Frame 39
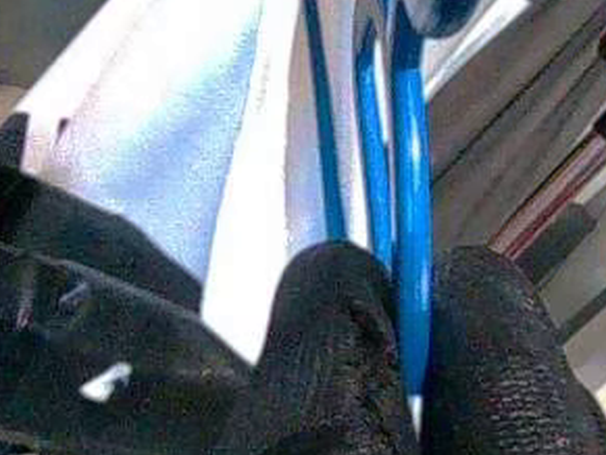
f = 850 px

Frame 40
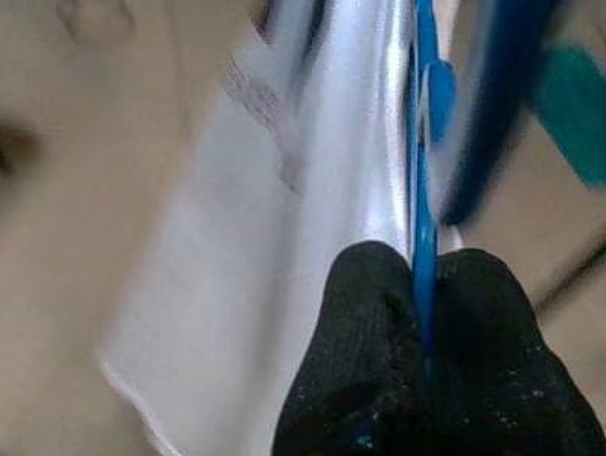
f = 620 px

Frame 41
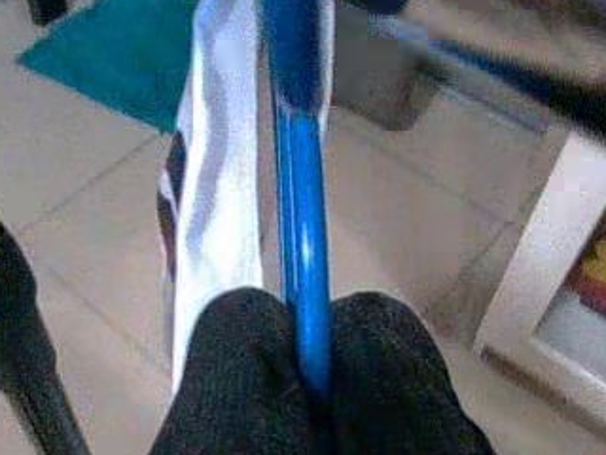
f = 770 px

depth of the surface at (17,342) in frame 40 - 89.0cm
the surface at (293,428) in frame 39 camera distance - 6.3cm
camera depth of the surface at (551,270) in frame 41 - 86.4cm
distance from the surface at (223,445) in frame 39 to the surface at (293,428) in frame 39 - 0.7cm
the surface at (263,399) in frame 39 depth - 6.7cm
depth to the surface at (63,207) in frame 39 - 15.9cm
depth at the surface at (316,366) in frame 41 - 7.5cm
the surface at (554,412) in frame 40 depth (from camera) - 5.9cm
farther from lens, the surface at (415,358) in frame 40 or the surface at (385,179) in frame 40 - The surface at (385,179) in frame 40
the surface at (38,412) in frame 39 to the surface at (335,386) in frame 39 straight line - 7.9cm
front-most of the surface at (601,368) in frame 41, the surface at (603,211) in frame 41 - The surface at (603,211) in frame 41
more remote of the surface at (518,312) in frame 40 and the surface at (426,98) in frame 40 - The surface at (426,98) in frame 40
